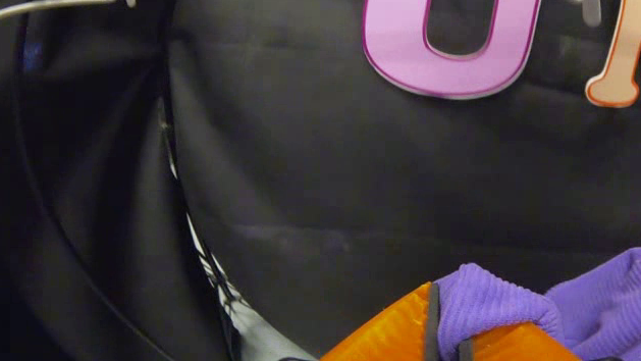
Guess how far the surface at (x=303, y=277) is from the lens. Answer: 66.3 centimeters
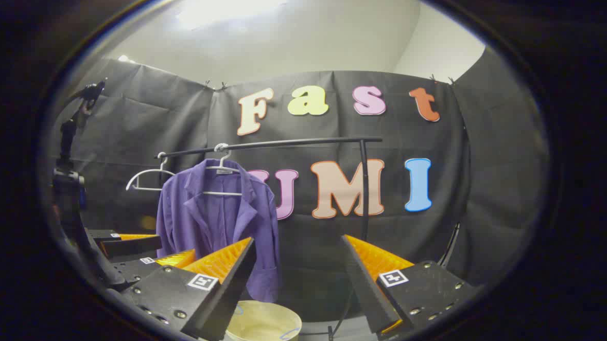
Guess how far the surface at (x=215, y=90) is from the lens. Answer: 111.2 centimeters
